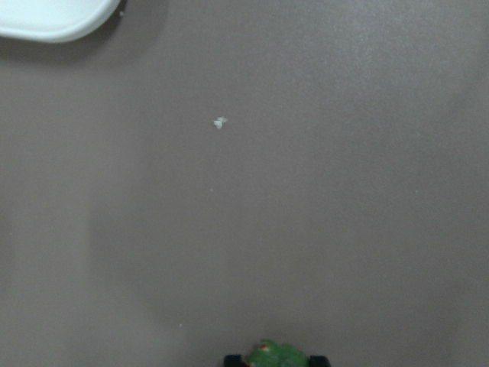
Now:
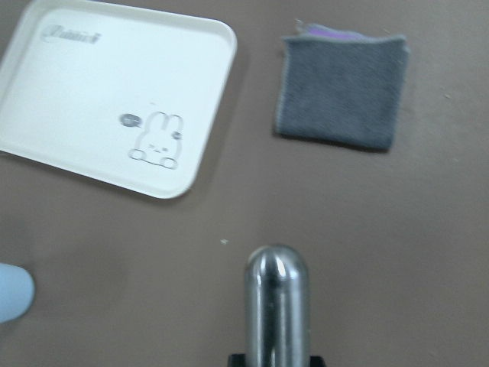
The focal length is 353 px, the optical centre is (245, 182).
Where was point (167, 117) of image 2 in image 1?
out of view
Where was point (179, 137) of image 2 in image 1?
out of view
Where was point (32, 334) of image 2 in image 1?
out of view
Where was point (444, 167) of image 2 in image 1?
out of view
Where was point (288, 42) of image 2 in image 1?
out of view
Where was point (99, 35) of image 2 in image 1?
out of view
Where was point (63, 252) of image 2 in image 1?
out of view
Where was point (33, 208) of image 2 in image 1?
out of view
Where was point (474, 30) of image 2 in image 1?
out of view
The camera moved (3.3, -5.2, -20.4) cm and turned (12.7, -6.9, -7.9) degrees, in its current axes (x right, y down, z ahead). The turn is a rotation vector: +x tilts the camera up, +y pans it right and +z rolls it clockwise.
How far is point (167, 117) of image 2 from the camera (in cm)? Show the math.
Match in image 1: out of view, so can't triangulate
Depth ≈ 41.4 cm
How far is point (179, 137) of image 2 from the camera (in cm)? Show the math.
Match in image 1: out of view, so can't triangulate
Depth ≈ 40.5 cm
